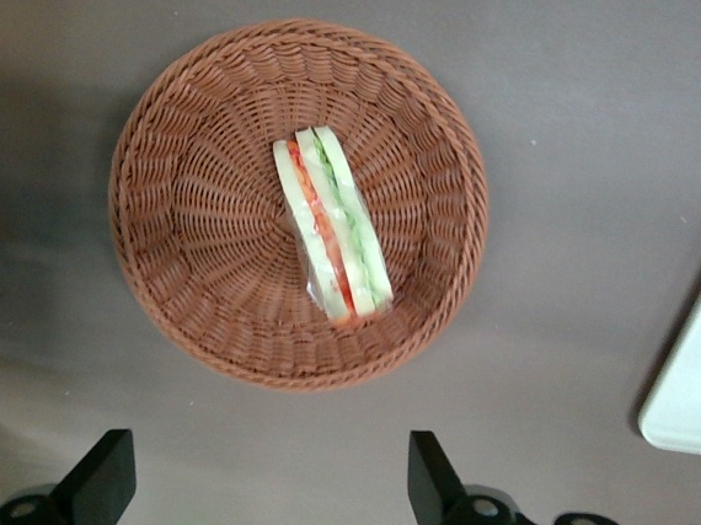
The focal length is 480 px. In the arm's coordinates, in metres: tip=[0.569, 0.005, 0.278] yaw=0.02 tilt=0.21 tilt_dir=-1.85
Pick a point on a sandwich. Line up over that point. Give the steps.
Sandwich: pixel (332, 225)
Spot straight below the gripper: (307, 268)
Gap right in the image ≈ 0.017 m
Gap up in the image ≈ 0.027 m
Image right, in the arm's axes = (cos(yaw), sin(yaw)) = (cos(0.02), sin(0.02)) = (1.000, 0.020)
Image up, in the arm's axes = (-sin(yaw), cos(yaw)) = (-0.020, 1.000)
Move = gap right · image right + gap up · image up = 0.017 · (1.000, 0.020) + 0.027 · (-0.020, 1.000) = (0.016, 0.027) m
Goal = tip + move = (0.569, 0.005) + (0.016, 0.027) = (0.585, 0.032) m
Distance to move = √(0.016² + 0.027²) = 0.031 m
Lined up before moving (within 0.02 m)? 0.031 ≥ 0.02, so no
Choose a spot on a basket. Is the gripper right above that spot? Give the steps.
Basket: pixel (191, 230)
Spot straight below the gripper: (307, 268)
Gap right in the image ≈ -0.109 m
Gap up in the image ≈ 0.002 m
Image right, in the arm's axes = (cos(yaw), sin(yaw)) = (cos(0.02), sin(0.02)) = (1.000, 0.020)
Image up, in the arm's axes = (-sin(yaw), cos(yaw)) = (-0.020, 1.000)
Move = gap right · image right + gap up · image up = -0.109 · (1.000, 0.020) + 0.002 · (-0.020, 1.000) = (-0.109, 0.000) m
Goal = tip + move = (0.569, 0.005) + (-0.109, 0.000) = (0.460, 0.005) m
Distance to move = √((-0.109)² + 0.000²) = 0.109 m
Lined up (within 0.02 m)? 0.109 ≥ 0.02, so no
